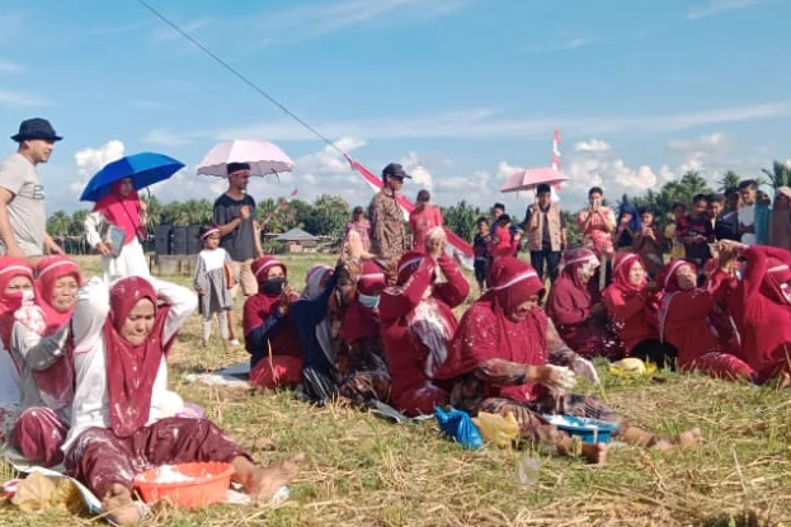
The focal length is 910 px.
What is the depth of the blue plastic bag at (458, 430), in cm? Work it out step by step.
Edges: (434, 411), (484, 441)
Real size ~ 33.8 cm
Size in the image = sqrt((484 - 434)**2 + (441 - 411)**2) = 58 px
Depth = focal length * real size / size in the image = 910 * 33.8 / 58 = 530.3 cm
